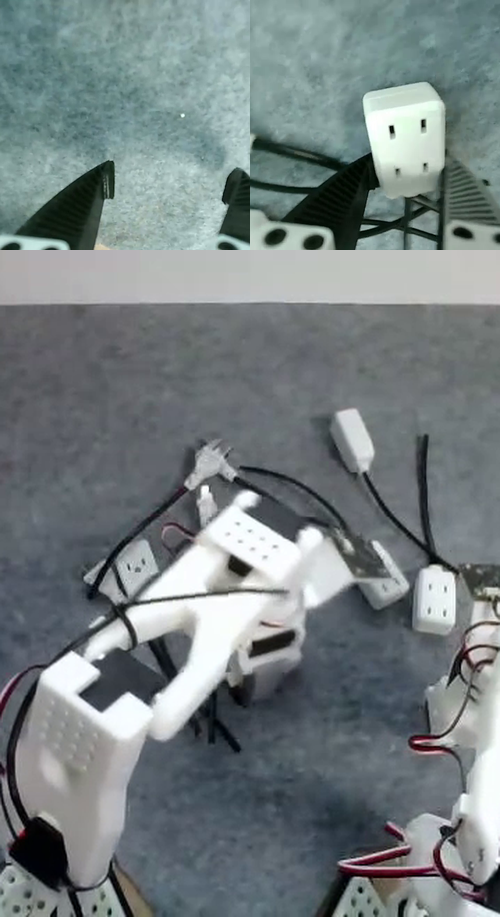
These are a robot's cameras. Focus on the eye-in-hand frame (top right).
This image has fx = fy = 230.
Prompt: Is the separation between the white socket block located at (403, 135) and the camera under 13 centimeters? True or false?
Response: True

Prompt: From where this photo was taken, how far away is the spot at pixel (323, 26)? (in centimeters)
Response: 8 centimeters

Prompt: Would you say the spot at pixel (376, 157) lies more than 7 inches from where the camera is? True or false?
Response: False

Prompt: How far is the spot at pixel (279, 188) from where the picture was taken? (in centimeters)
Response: 13 centimeters

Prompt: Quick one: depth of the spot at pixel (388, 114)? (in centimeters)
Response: 8 centimeters

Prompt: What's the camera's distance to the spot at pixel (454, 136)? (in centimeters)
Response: 12 centimeters

